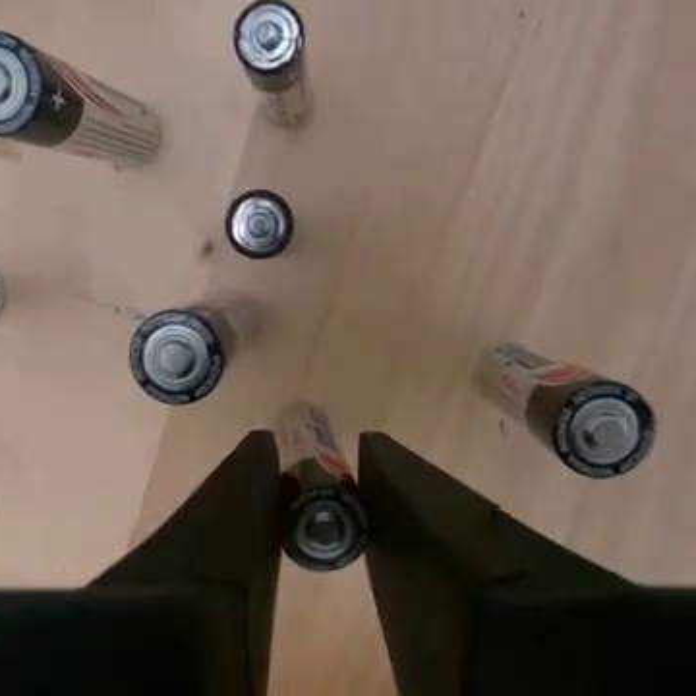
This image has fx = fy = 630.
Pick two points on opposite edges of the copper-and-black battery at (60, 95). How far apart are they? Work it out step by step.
True span ≈ 1.3 cm
Edge pixels: (36, 144), (74, 68)
Span in pixels = √((74 − 36)² + (144 − 68)²) = 85 px
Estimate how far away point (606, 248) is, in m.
0.12
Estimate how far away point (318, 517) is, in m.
0.09
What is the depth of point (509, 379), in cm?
10.8
